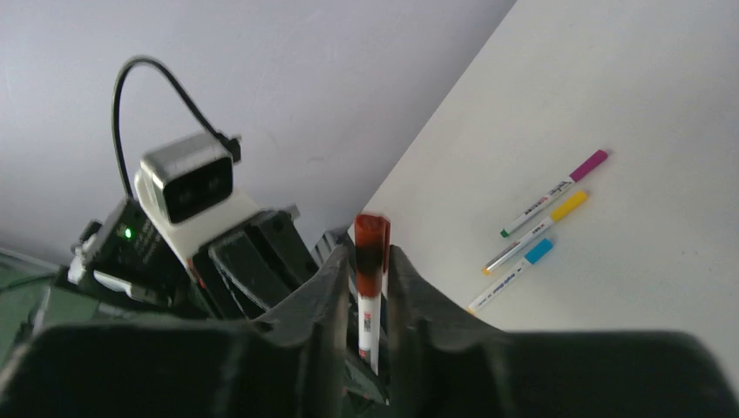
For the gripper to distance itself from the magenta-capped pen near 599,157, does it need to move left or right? Left.
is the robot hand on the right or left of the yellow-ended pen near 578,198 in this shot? Left.
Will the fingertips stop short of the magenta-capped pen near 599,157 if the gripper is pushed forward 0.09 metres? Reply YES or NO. YES.
